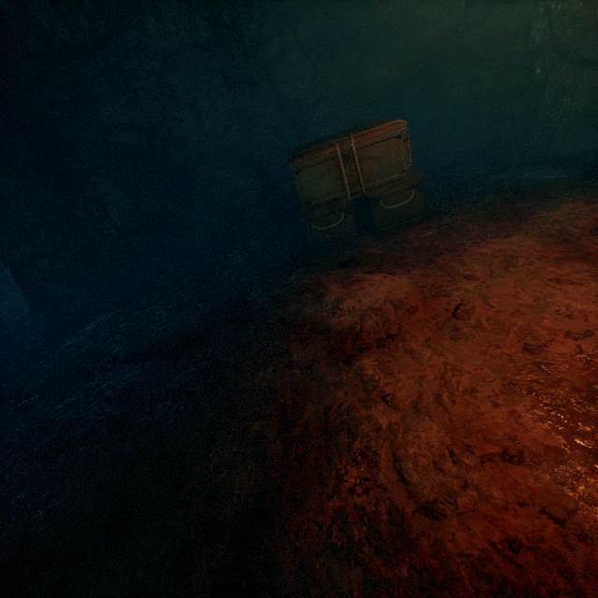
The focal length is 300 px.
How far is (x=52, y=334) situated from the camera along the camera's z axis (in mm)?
6984

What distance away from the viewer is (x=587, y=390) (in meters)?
2.28

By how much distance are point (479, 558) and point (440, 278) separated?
119 inches

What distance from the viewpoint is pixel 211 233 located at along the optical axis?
7.96m

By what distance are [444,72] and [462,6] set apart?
4.11ft

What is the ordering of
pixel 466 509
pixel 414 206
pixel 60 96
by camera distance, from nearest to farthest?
pixel 466 509
pixel 414 206
pixel 60 96

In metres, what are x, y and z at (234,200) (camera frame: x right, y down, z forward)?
(-1.71, -2.63, 7.99)

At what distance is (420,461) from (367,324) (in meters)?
1.77

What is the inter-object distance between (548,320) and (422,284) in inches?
55.9

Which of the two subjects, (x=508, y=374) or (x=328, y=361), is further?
(x=328, y=361)

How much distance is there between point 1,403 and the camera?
5.10m

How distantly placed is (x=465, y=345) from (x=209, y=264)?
609cm

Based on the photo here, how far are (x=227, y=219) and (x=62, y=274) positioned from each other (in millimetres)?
3891

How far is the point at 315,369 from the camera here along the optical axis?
3.38m

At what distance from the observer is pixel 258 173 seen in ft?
26.0

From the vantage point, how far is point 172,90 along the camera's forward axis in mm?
7215

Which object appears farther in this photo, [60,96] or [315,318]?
[60,96]

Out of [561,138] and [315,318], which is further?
[561,138]

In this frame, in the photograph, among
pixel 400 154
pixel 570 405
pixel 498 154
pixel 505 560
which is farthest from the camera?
pixel 498 154

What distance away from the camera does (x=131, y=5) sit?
5.39 meters

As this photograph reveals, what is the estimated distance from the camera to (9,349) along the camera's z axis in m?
7.14

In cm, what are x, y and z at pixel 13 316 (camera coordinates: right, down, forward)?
(-935, 57, 980)

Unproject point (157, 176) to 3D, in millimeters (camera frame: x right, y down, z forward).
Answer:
(-3682, -3196, 7777)
